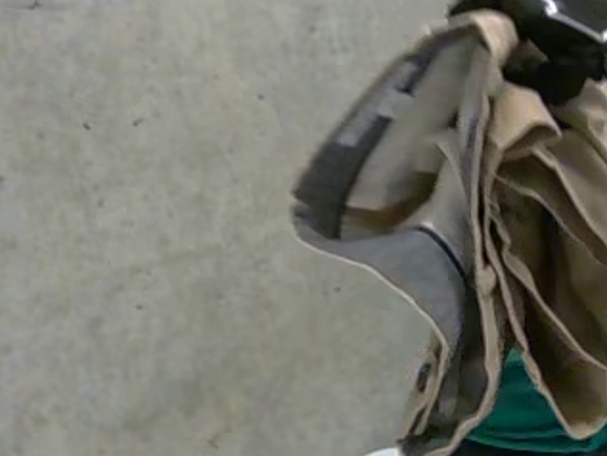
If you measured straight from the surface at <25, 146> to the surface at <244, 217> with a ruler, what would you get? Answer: 258 millimetres
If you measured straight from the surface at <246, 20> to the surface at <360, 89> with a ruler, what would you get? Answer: 216 millimetres
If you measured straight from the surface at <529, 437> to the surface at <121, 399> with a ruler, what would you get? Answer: 384 millimetres
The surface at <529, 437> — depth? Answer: 570 millimetres
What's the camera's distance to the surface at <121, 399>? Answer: 748 millimetres
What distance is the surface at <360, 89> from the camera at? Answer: 1064 millimetres
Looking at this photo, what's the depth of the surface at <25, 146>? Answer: 710 millimetres
